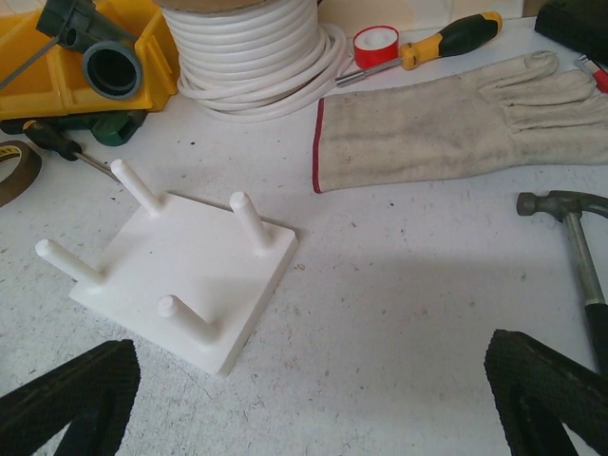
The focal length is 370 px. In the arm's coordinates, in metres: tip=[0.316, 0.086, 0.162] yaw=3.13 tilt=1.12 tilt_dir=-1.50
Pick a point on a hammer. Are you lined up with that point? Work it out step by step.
Hammer: at (566, 206)
Spot straight below the gripper: (353, 437)
Offset right in the picture ≈ 0.161 m
Offset up in the picture ≈ 0.137 m
Picture right, in the arm's axes = (cos(yaw), sin(yaw)) = (cos(3.13), sin(3.13)) = (-1.000, 0.012)
Picture up, in the arm's axes = (-sin(yaw), cos(yaw)) = (-0.012, -1.000)
Move = offset right × picture right + offset up × picture up = 0.161 × (-1.000, 0.012) + 0.137 × (-0.012, -1.000) = (-0.163, -0.135) m
Goal = tip + move = (0.316, 0.086) + (-0.163, -0.135) = (0.153, -0.049) m
Distance to move = √((-0.163)² + (-0.135)²) = 0.212 m
Lined up (within 0.02 m)? 0.212 ≥ 0.02, so no
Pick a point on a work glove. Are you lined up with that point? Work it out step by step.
Work glove: at (509, 113)
Spot straight below the gripper: (353, 437)
Offset right in the picture ≈ 0.149 m
Offset up in the picture ≈ 0.229 m
Picture right, in the arm's axes = (cos(yaw), sin(yaw)) = (cos(3.13), sin(3.13)) = (-1.000, 0.012)
Picture up, in the arm's axes = (-sin(yaw), cos(yaw)) = (-0.012, -1.000)
Move = offset right × picture right + offset up × picture up = 0.149 × (-1.000, 0.012) + 0.229 × (-0.012, -1.000) = (-0.152, -0.227) m
Goal = tip + move = (0.316, 0.086) + (-0.152, -0.227) = (0.164, -0.141) m
Distance to move = √((-0.152)² + (-0.227)²) = 0.273 m
Lined up (within 0.02 m)? 0.273 ≥ 0.02, so no
